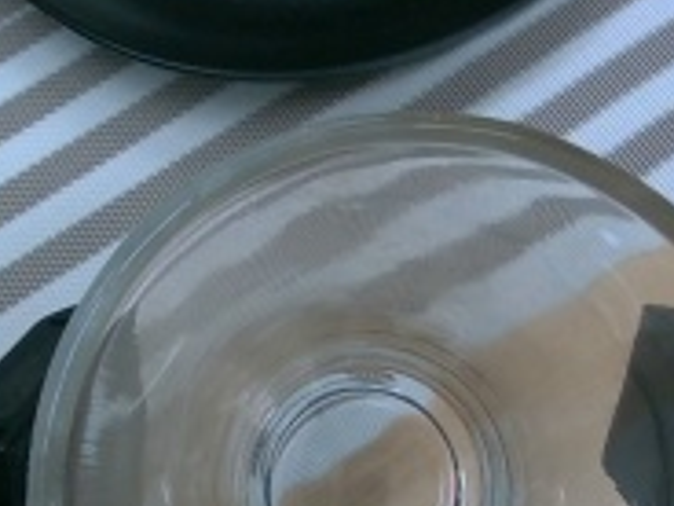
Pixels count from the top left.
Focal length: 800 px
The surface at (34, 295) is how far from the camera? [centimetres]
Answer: 21.6
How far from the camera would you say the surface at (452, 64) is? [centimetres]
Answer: 23.4
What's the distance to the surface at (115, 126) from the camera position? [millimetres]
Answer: 230
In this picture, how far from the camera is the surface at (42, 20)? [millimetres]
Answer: 240
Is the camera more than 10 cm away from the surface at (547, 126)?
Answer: yes
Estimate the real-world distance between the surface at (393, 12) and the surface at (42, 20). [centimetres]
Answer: 10.5
